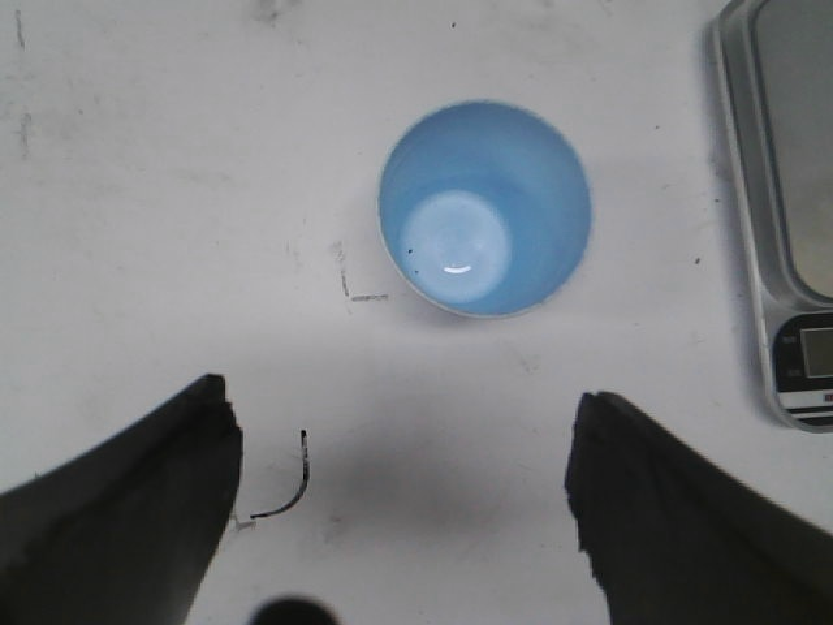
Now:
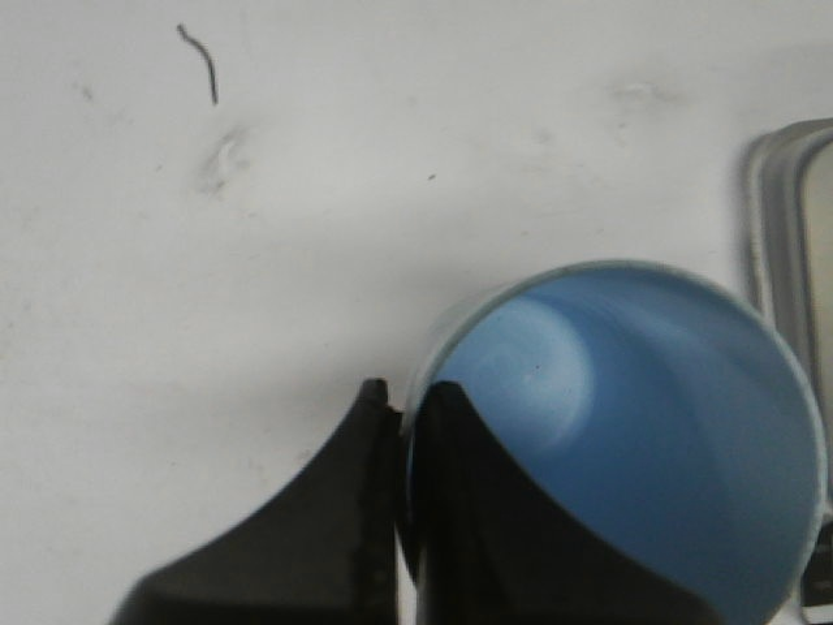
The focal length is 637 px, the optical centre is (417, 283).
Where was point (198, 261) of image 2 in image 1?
[250, 75]
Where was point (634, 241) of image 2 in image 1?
[618, 92]
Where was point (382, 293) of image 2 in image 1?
[405, 117]
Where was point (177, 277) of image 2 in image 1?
[231, 87]
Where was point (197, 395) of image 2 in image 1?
[239, 187]
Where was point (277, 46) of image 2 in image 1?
out of view
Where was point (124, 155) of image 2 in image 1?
out of view
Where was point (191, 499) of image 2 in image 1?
[227, 276]
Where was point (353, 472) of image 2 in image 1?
on the gripper
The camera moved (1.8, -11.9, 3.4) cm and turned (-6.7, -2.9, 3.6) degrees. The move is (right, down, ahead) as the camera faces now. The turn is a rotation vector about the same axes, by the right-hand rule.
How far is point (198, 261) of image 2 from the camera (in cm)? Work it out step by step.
In image 1: (250, 75)
Lens distortion: small
Corrected for the turn = (250, 75) rotated by (6.7, 2.9, -3.6) degrees = (262, 3)
Disparity in y = 3 - 261 = -258 px
Pixels from centre = 3 - 283 = -280 px
Depth = (focal length * move down - pixels from centre * move ahead) / disparity = (637 * (-11.9) - (-280) * 3.4) / (-258) = (-7580.3 - (-952)) / (-258) = -6628.3 / (-258) = 25.7 cm
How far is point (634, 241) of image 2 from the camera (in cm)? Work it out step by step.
In image 1: (618, 92)
Lens distortion: small
Corrected for the turn = (618, 92) rotated by (6.7, 2.9, -3.6) degrees = (648, -11)
Disparity in y = -11 - 241 = -252 px
Pixels from centre = -11 - 283 = -294 px
Depth = (focal length * move down - pixels from centre * move ahead) / disparity = (637 * (-11.9) - (-294) * 3.4) / (-252) = (-7580.3 - (-999.6)) / (-252) = -6580.7 / (-252) = 26.1 cm
